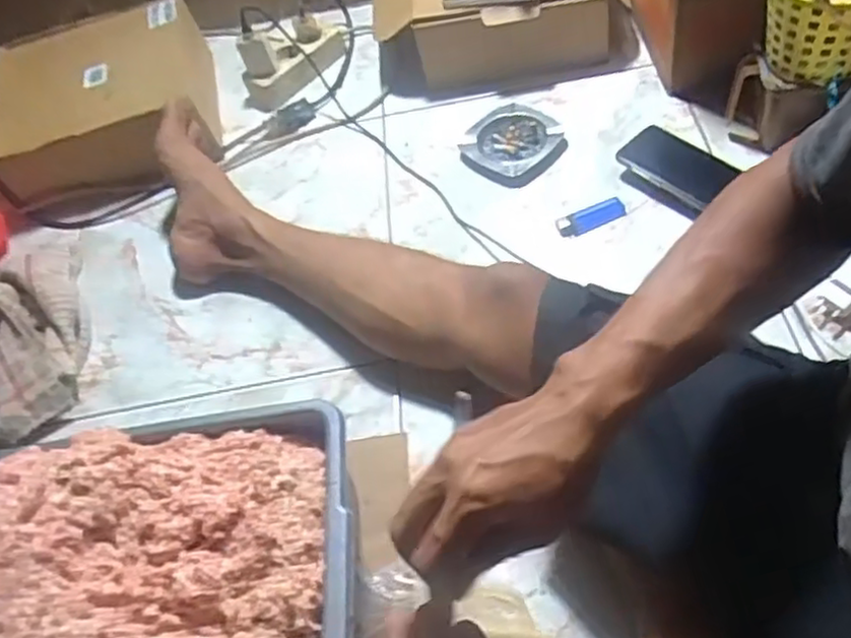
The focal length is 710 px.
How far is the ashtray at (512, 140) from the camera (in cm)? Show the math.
Edge pixels: (543, 112), (481, 175)
True size ≈ 11.4 cm
Apparent size = √((543 - 481)² + (175 - 112)²) = 88 px
Distance from the camera = focal length · true size / apparent size = 710 · 11.4 / 88 = 92.0 cm
